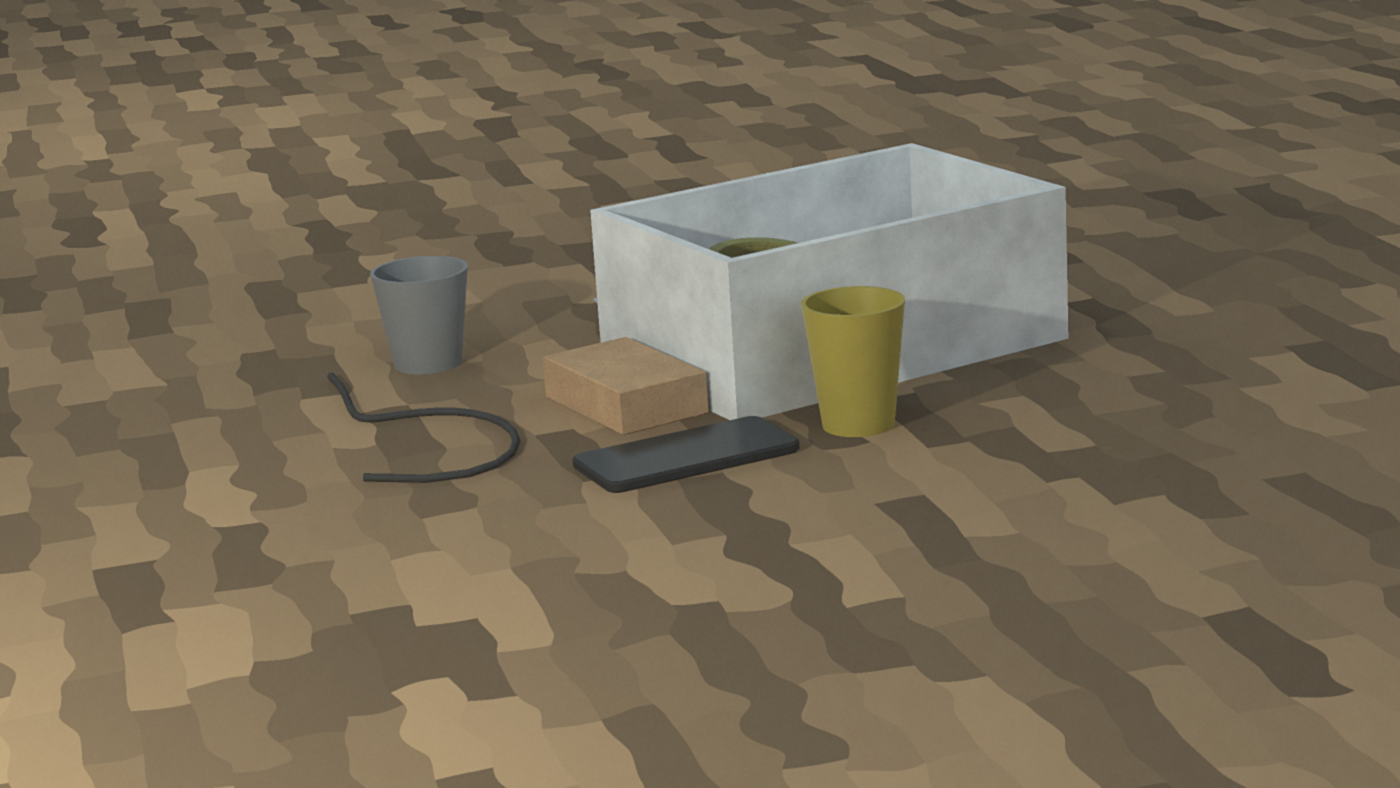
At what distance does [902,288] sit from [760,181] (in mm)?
197

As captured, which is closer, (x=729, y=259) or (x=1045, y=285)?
(x=729, y=259)

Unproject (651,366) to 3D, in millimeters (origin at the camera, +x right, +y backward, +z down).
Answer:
(-35, -1980, -20)

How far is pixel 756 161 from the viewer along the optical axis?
2.696 metres

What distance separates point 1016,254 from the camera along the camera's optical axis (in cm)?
204.2

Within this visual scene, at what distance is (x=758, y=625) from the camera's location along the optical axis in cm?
160.1

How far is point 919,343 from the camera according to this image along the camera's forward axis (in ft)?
6.610

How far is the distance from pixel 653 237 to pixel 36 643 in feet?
1.886

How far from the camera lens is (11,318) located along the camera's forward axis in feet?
7.620

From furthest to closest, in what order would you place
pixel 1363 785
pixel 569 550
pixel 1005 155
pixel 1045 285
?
pixel 1005 155 → pixel 1045 285 → pixel 569 550 → pixel 1363 785

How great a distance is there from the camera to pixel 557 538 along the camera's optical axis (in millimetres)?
1754

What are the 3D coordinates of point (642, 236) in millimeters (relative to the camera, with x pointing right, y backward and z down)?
(-43, -2010, -117)

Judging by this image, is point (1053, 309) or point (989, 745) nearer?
point (989, 745)

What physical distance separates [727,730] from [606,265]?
669 mm

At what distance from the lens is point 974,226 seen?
201.5 cm

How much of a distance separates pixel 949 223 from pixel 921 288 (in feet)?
0.171

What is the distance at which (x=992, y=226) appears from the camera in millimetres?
2024
